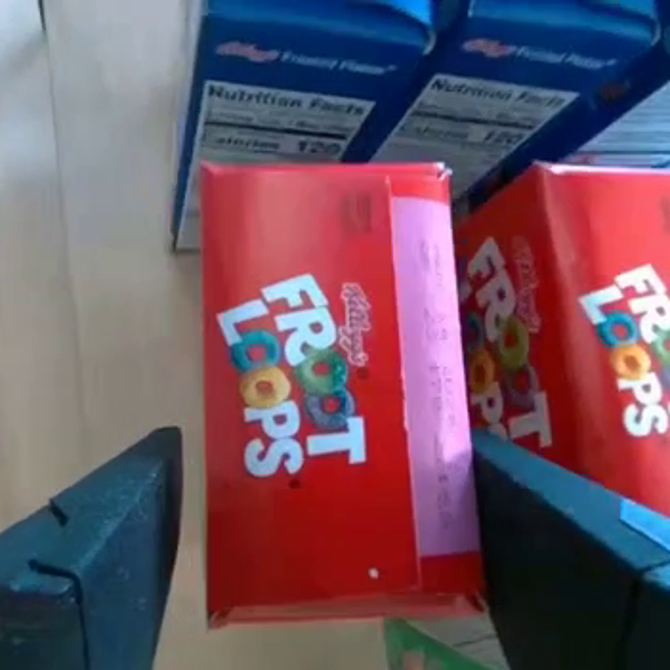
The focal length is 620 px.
aligned with the blue cereal box at 302,60 within 0.03 m?
no
Along the approach direction, how far must the gripper still advance to reach the blue cereal box at 302,60? Report lengths in meters. Digits only.
0.042
Report fingertip-to-shelf red box at 340,480 range. Report lengths in meters. Digits only.
0.022
